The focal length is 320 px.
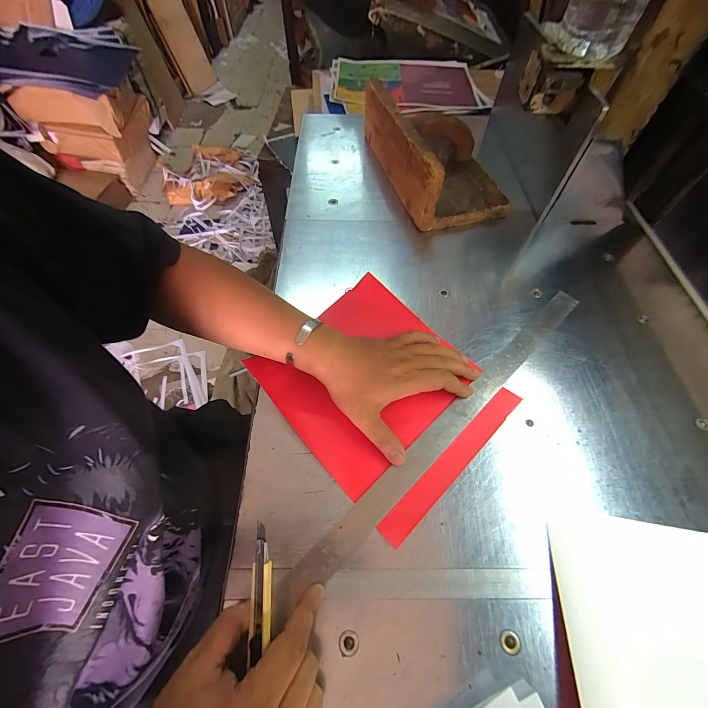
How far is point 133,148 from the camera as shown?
1553mm

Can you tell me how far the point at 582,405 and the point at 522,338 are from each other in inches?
4.04

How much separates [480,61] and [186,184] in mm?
1434

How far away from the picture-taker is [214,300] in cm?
32.7

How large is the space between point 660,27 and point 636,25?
0.96 inches

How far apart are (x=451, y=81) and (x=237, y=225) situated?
115.8 cm

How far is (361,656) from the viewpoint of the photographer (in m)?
0.27

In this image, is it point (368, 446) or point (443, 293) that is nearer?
point (368, 446)

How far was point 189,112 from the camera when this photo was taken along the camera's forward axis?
2125mm

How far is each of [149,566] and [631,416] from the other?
49.3 centimetres

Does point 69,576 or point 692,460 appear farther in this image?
point 692,460

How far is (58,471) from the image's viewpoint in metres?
0.20

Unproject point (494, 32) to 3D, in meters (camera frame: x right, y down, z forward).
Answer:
(0.447, -1.021, 1.019)

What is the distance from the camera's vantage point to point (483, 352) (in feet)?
1.35

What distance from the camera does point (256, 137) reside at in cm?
198.2

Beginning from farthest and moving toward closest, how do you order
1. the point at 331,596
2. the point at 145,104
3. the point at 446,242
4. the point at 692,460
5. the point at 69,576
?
the point at 145,104 > the point at 446,242 > the point at 692,460 > the point at 331,596 > the point at 69,576

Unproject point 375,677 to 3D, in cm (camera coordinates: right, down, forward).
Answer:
(1.7, 26.0, 25.8)

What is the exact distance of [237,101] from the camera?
86.53 inches

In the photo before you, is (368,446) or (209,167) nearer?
(368,446)

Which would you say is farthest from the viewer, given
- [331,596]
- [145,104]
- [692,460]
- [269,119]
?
[269,119]

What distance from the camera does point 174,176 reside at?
1.66 metres

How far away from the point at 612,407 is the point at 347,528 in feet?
1.08

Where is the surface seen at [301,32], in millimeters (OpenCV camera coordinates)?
(-260, -1600, 1602)
